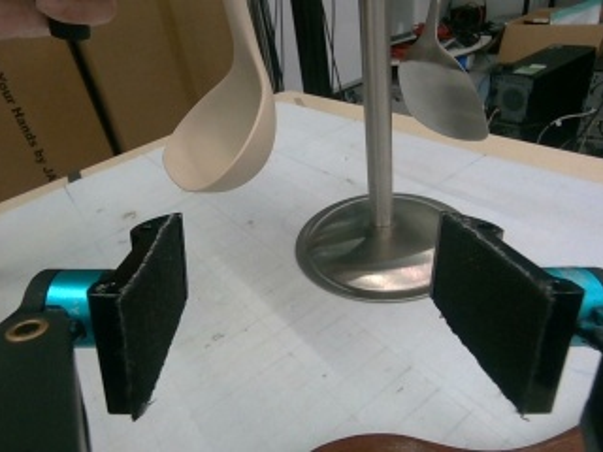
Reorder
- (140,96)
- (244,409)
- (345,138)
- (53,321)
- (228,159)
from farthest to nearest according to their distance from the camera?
(140,96), (345,138), (244,409), (228,159), (53,321)

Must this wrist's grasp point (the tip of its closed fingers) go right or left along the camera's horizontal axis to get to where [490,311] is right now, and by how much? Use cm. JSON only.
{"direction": "right", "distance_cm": 3.7}

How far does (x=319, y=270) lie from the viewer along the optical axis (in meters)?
0.329

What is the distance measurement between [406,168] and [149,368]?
1.355 feet

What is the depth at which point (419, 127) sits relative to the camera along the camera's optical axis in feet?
1.772

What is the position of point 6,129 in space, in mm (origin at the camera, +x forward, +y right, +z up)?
(1607, -1234, 407)

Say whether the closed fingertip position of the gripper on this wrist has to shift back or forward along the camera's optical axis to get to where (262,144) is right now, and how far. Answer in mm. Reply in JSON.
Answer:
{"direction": "forward", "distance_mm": 87}

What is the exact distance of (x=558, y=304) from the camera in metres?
0.067

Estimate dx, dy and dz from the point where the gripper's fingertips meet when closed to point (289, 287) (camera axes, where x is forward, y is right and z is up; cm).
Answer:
(21.0, -1.0, -4.2)

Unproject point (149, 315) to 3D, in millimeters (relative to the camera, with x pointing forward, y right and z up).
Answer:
(76, -29, -17)

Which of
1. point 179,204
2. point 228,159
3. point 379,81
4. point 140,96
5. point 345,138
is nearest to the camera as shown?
point 228,159

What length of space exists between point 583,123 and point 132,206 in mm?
1615

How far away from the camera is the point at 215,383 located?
25.8 cm

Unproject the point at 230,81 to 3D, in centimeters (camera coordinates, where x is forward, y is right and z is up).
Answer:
(22.1, -3.9, 7.9)

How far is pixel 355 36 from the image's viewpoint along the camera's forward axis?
2575mm

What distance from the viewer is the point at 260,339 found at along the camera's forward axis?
282mm

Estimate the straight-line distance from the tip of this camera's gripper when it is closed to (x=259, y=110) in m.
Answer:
0.108

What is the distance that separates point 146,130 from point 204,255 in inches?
66.67

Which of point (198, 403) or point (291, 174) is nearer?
point (198, 403)

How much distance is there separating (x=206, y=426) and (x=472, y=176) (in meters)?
0.335

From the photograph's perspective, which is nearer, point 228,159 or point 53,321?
point 53,321

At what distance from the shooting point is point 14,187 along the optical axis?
67.03 inches

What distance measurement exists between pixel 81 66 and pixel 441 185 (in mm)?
1806

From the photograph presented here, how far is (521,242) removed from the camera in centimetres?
32.9

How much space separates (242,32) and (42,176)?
6.344 feet

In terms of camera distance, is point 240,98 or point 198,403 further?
point 198,403

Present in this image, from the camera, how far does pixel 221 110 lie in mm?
224
